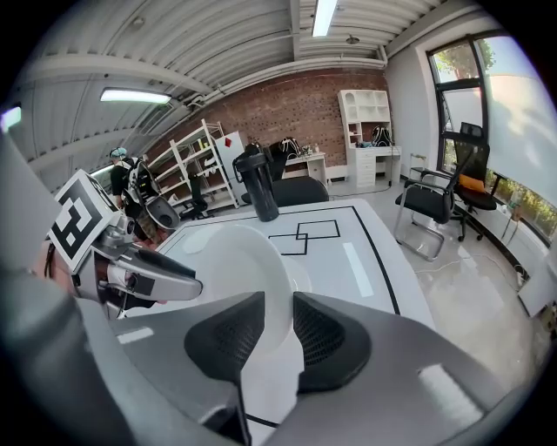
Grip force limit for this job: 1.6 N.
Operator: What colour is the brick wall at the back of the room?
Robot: Reddish brown
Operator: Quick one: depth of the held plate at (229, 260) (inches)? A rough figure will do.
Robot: approx. 6 inches
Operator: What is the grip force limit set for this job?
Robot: The grip force limit is 1.6 N.
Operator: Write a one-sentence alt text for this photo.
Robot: A fisheye view of a gripper at a white table in a workshop, with a tall bottle, office chairs and shelves beyond.
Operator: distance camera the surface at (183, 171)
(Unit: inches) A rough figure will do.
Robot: approx. 98 inches
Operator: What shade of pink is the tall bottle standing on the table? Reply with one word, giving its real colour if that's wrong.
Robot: Black
